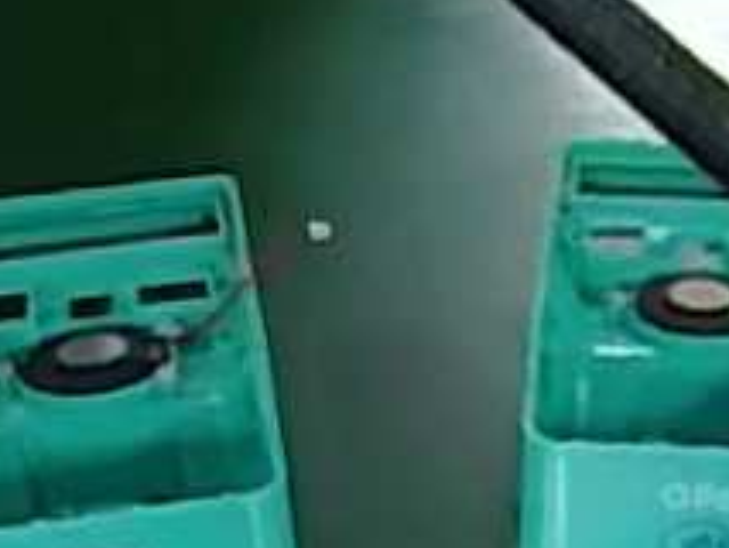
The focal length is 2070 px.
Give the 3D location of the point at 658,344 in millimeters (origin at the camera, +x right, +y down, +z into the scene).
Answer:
(71, 17, 495)

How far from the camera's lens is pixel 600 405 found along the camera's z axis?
0.487 m

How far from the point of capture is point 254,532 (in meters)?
0.429

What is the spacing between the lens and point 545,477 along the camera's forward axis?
433mm

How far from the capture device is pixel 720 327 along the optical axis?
500 mm

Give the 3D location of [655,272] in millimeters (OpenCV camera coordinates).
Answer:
(74, -1, 527)

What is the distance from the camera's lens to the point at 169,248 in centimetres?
54.3

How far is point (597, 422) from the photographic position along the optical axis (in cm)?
48.6

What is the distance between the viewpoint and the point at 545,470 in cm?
43.2

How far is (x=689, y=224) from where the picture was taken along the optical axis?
21.18 inches

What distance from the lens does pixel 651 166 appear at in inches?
22.01

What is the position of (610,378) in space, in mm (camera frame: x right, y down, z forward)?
(58, 25, 489)
